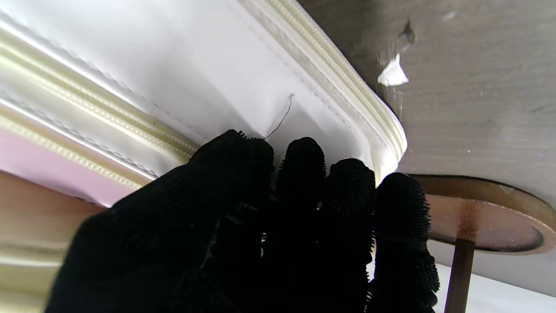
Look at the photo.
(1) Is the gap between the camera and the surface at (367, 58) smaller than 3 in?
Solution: no
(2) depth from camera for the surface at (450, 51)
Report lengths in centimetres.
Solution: That's 8.8 cm.
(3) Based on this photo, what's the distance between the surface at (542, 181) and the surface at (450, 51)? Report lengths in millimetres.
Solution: Roughly 103 mm in a straight line.
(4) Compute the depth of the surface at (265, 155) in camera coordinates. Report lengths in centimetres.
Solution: Maybe 10.3 cm.
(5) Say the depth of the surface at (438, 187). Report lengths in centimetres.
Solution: 16.4 cm.
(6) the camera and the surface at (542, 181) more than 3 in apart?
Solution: yes
